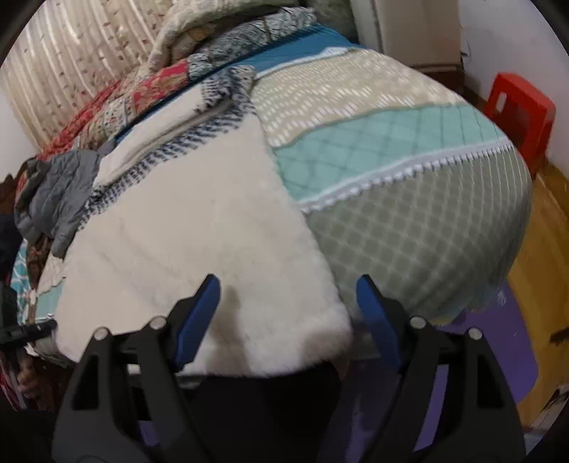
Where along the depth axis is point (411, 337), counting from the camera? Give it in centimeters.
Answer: 6.7 cm
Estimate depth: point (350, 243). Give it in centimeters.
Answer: 14.9 cm
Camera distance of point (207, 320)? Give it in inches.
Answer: 3.6 in
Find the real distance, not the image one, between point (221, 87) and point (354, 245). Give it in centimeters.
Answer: 31.8 cm
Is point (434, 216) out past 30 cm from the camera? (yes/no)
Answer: No
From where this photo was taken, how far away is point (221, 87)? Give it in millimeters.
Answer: 289 mm
